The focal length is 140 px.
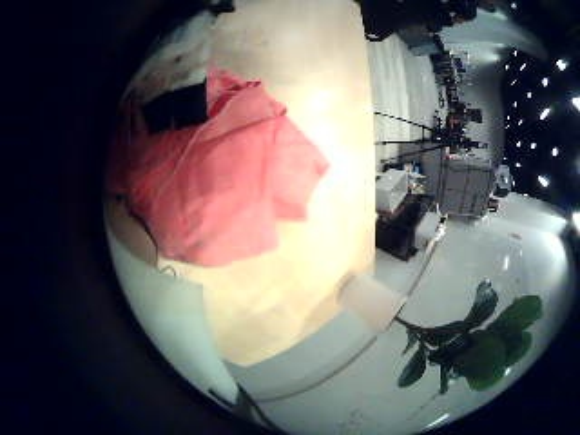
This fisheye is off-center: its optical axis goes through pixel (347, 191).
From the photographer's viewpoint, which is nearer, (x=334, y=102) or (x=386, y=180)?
(x=334, y=102)

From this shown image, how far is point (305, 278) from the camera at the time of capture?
315 mm

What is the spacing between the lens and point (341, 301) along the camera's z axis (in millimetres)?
427

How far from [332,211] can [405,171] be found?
1.34 meters

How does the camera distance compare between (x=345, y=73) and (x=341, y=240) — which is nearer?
(x=345, y=73)

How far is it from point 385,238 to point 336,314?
1027mm

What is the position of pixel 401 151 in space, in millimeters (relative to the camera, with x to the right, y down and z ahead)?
(841, -632, 2007)

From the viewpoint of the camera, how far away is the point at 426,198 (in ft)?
5.50

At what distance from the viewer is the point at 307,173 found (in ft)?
0.83

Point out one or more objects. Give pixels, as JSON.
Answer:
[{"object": "garment", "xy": [209, 173]}]

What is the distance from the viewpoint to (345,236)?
1.300ft

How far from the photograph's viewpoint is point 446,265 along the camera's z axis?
1.04 meters

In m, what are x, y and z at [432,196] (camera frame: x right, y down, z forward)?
(1.168, 0.071, 1.699)

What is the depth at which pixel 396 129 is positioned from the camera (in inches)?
75.91

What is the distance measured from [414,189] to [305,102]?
5.783 ft

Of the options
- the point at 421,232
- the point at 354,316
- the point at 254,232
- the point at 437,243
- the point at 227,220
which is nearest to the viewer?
the point at 227,220

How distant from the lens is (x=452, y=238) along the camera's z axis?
1360mm

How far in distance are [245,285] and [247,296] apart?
36mm
